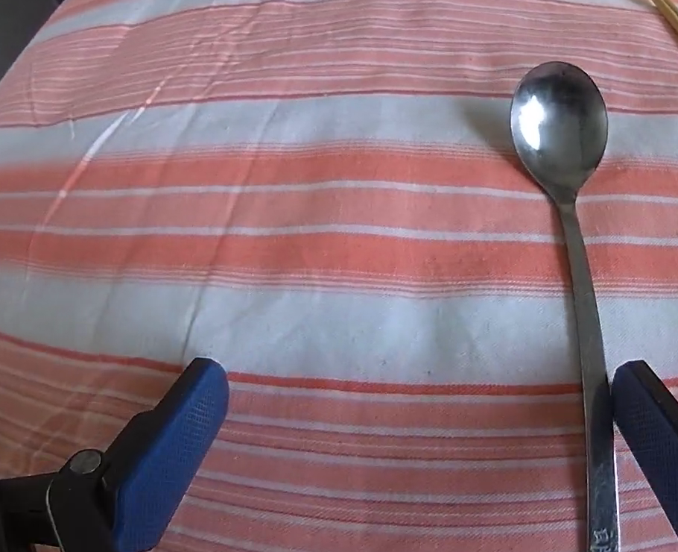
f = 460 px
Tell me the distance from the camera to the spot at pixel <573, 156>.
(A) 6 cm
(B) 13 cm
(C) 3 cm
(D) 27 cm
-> (B) 13 cm
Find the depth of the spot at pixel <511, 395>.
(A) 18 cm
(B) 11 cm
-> (B) 11 cm
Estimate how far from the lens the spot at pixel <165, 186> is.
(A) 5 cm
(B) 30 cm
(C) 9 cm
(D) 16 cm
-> (D) 16 cm
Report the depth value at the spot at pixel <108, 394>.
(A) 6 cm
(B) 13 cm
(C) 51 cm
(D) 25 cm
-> (B) 13 cm
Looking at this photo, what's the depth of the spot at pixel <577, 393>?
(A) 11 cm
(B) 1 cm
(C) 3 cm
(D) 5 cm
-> (A) 11 cm
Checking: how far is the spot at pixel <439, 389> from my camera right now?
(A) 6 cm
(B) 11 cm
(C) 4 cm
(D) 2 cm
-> (B) 11 cm
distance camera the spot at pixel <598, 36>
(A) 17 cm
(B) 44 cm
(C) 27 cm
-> (A) 17 cm
